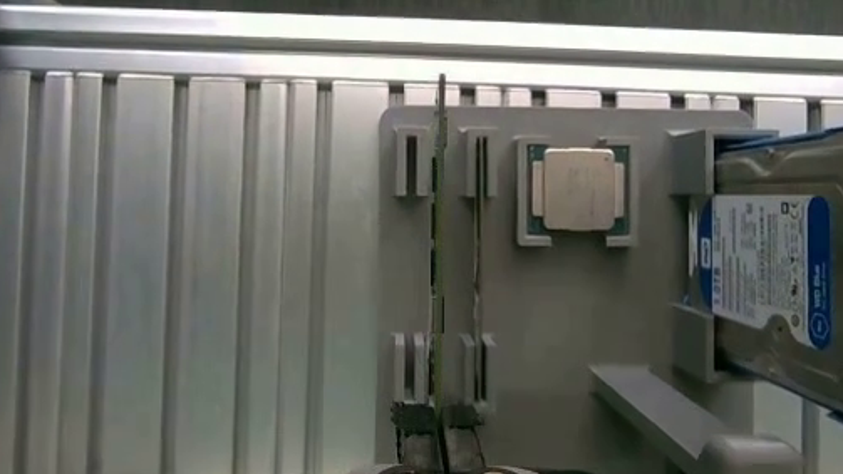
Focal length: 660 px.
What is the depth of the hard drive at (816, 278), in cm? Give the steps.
Physical span ≈ 10.4 cm
Endpoints: (816, 134), (816, 401)
Span in pixels = 401 - 134 = 267 px
Distance from the camera = focal length · physical span / span in pixels = 660 · 10.4 / 267 = 25.7 cm
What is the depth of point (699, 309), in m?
0.344
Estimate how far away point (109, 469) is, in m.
0.357
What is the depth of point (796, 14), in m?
1.263
